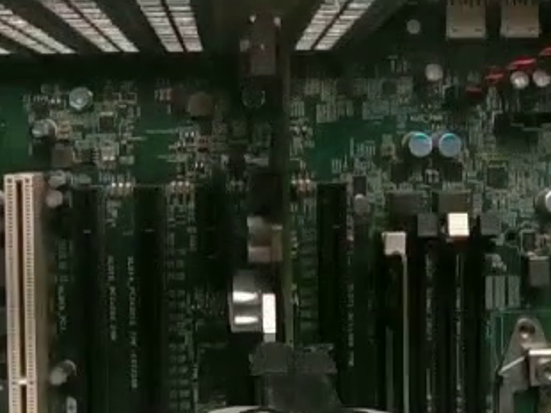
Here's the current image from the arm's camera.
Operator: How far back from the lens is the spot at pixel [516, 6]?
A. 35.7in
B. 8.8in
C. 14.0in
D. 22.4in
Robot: B. 8.8in
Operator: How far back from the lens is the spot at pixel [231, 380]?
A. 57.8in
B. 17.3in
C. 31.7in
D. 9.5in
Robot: D. 9.5in
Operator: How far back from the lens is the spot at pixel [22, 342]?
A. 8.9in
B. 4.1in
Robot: A. 8.9in
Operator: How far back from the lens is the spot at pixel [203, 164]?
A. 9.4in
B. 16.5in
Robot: A. 9.4in
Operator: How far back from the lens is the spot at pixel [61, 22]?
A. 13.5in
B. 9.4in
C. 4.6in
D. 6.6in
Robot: D. 6.6in
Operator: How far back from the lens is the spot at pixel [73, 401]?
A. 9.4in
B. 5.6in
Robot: A. 9.4in
